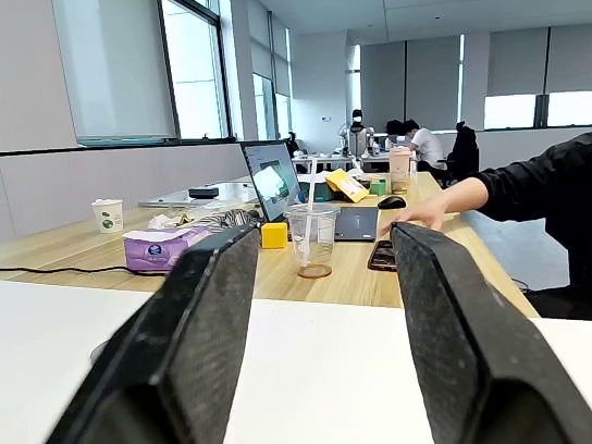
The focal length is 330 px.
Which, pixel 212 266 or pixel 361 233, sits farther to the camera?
pixel 361 233

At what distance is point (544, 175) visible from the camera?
74.5cm

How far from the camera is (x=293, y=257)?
72.4 cm

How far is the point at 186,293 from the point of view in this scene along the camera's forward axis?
64mm

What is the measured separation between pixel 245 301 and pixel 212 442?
0.031 metres

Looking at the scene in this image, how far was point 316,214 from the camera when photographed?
0.587 meters

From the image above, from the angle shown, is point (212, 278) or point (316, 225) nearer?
point (212, 278)

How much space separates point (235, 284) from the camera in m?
0.081

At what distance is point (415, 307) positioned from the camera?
0.075 metres

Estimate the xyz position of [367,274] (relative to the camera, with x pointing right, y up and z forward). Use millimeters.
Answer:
(135, -99, 613)

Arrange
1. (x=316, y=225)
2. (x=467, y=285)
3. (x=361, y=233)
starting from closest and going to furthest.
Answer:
(x=467, y=285)
(x=316, y=225)
(x=361, y=233)

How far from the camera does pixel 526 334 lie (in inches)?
2.08

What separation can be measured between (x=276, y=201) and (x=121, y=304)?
50.2 centimetres

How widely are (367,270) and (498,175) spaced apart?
1.447 ft

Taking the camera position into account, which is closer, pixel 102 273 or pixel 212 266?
pixel 212 266

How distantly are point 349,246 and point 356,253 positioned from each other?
47 mm

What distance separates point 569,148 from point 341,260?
1.989ft

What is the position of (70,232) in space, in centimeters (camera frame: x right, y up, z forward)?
(-70.2, -3.2, 108.8)

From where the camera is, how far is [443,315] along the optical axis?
0.061 metres

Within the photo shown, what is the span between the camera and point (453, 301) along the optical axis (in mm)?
59

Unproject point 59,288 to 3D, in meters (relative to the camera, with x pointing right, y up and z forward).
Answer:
(-0.402, -0.114, 0.595)

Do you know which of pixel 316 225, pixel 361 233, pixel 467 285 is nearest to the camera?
pixel 467 285

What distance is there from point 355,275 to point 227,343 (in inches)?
21.85
